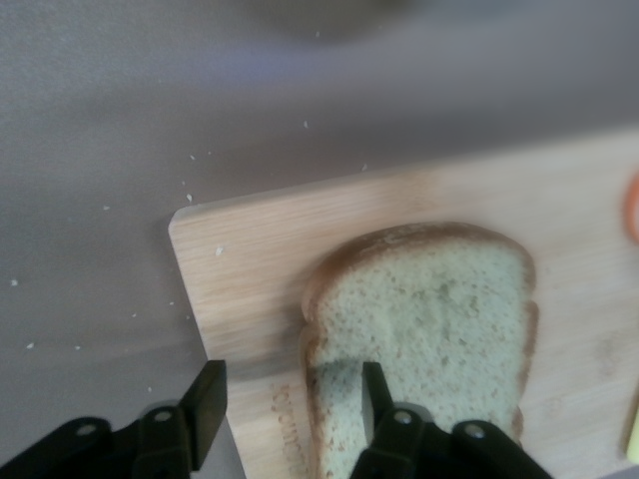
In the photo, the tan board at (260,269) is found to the left of the gripper.
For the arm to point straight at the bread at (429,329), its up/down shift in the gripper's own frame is 22 millimeters up.
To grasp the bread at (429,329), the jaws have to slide right.
